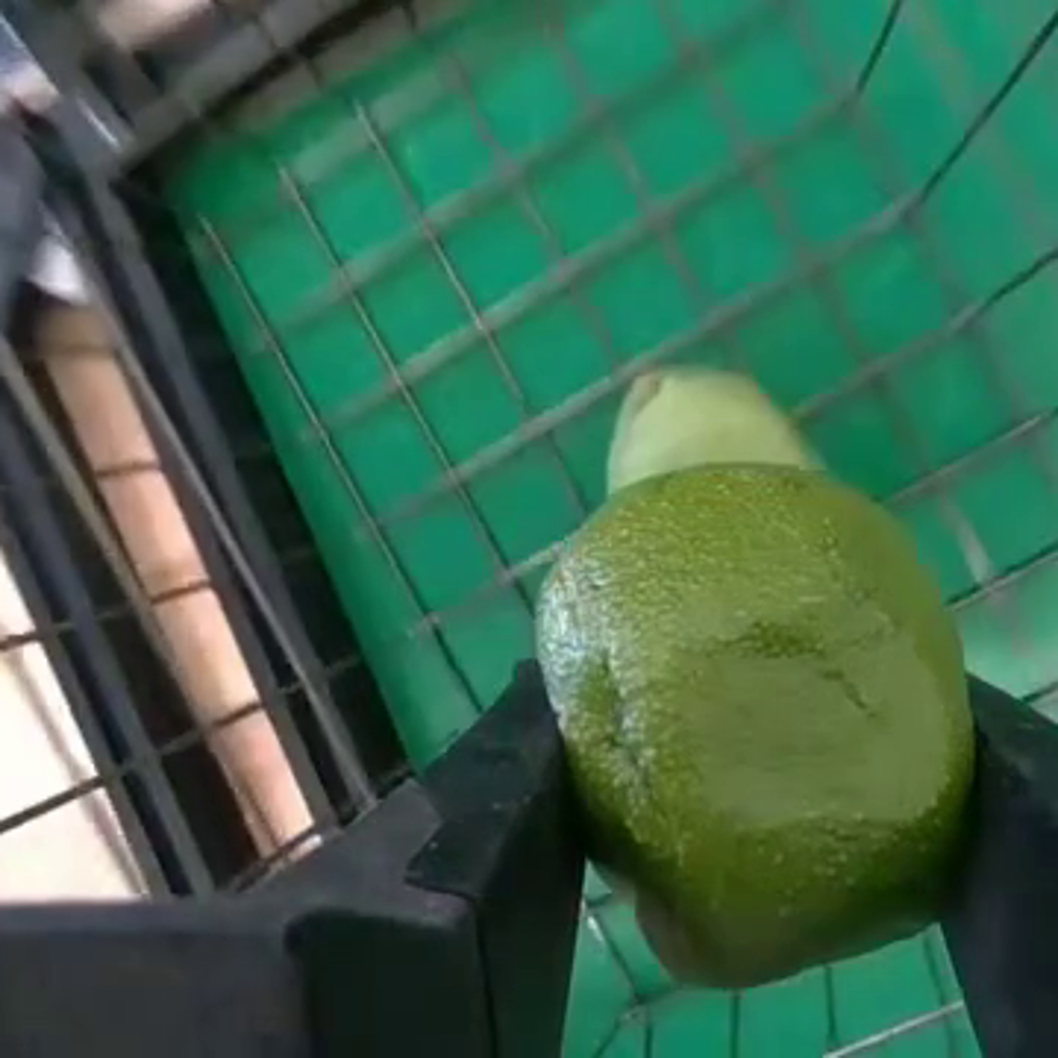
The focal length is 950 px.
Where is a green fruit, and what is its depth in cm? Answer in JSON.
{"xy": [753, 721], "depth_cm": 8.0}
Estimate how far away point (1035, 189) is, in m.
0.21
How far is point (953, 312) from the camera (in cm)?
22.2
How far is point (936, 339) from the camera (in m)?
0.22
